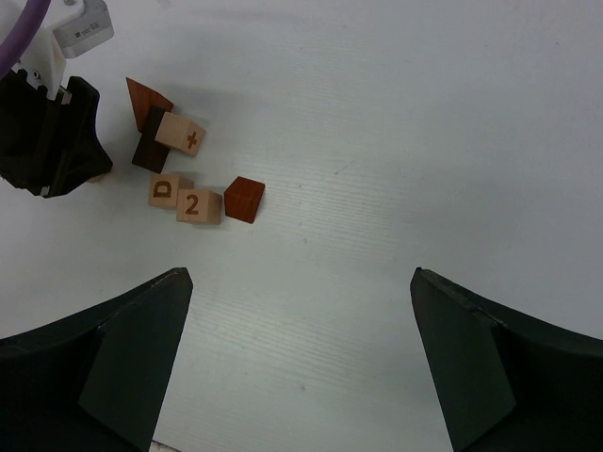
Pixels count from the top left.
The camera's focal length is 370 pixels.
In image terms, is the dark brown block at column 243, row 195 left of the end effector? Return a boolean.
True
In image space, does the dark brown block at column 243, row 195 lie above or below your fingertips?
Above
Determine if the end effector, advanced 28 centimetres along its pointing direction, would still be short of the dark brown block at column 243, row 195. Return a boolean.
False
